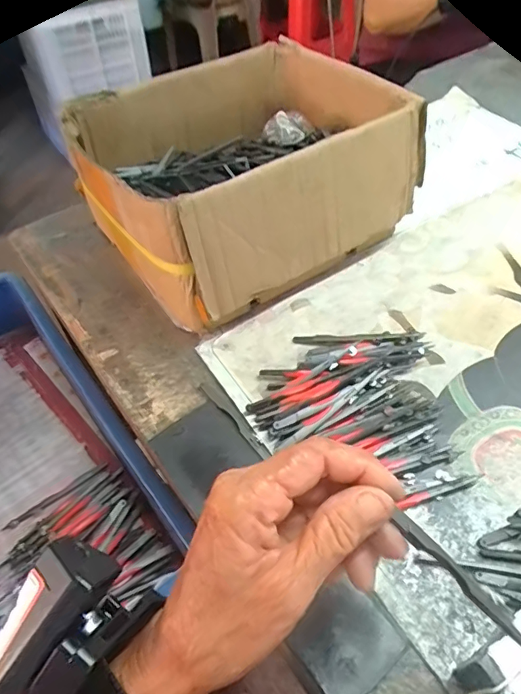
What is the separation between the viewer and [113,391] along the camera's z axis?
0.42m

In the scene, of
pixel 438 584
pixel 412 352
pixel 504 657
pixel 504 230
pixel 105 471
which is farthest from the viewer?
pixel 504 230

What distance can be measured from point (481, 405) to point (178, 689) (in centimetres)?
31.3

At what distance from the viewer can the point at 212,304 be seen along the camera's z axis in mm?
415

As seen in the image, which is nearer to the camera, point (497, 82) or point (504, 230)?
point (504, 230)

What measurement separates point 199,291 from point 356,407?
0.16m

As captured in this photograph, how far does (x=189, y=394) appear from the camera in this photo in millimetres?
420

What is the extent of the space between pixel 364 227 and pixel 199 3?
1.65 metres

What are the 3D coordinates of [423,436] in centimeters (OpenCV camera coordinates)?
(12.4, 6.8, 37.7)

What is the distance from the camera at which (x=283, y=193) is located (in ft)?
1.35

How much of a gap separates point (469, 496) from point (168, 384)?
0.822 feet

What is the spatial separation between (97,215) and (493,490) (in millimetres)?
453

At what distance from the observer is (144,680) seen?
7.64 inches

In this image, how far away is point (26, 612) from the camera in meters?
0.20

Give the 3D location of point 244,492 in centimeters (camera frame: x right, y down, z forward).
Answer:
(-0.6, 5.6, 19.1)

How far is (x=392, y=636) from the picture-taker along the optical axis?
29.0 centimetres

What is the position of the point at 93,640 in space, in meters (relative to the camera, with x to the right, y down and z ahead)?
(-0.065, 0.115, 0.194)

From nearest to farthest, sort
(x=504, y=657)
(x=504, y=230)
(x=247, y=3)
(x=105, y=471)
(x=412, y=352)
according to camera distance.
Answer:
(x=504, y=657)
(x=412, y=352)
(x=105, y=471)
(x=504, y=230)
(x=247, y=3)

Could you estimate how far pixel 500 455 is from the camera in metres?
0.37

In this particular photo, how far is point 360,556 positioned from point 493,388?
263mm

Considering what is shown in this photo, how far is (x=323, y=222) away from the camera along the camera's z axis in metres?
0.44

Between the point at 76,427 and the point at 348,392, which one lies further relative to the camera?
the point at 76,427
